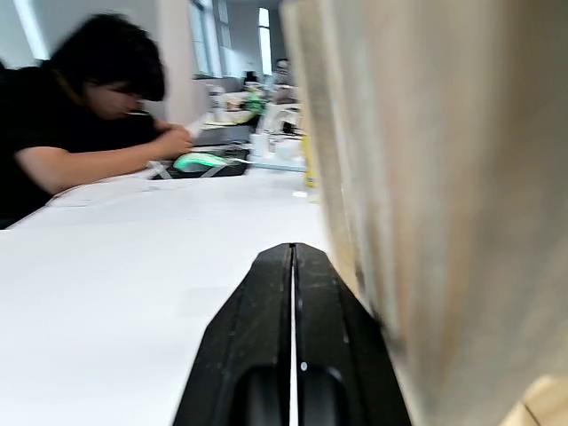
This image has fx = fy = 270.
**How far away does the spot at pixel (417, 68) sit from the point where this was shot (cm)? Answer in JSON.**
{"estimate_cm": 5}

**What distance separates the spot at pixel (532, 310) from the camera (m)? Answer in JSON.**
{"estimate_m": 0.07}

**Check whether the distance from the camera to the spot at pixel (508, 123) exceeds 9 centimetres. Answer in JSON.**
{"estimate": false}

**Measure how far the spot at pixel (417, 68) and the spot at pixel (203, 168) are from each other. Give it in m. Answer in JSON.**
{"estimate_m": 0.69}

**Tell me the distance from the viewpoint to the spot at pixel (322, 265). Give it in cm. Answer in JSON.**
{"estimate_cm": 8}

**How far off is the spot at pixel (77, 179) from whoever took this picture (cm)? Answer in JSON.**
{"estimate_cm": 62}

